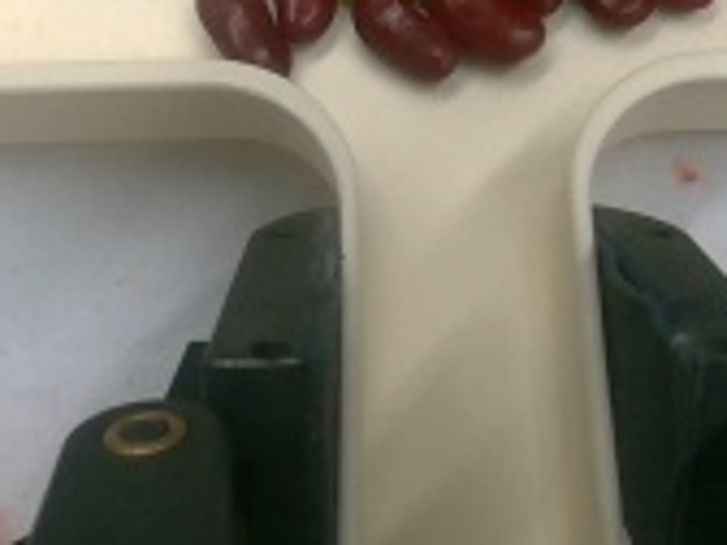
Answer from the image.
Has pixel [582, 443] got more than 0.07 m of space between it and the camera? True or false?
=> True.
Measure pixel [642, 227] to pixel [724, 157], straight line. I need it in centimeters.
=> 3.3 cm.
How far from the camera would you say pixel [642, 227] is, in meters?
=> 0.093 m.
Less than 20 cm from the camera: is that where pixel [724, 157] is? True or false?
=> True.
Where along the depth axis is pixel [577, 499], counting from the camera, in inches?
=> 3.8 in.
